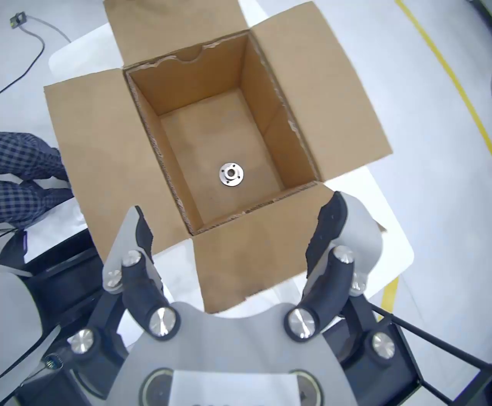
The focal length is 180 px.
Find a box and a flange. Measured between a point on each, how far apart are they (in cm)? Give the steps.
Box: pixel (268, 126), depth ≈ 40.4 cm
Flange: pixel (231, 173), depth ≈ 43.8 cm
Offset in the image plane ≈ 13.2 cm
Depth offset = 43.8 − 40.4 = 3.4 cm
Straight-line distance = √(offset in the image plane² + depth offset²) = √(13.2² + 3.4²) = 13.6 cm
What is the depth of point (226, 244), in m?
0.256
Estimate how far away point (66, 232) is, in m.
0.613
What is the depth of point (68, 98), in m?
0.258
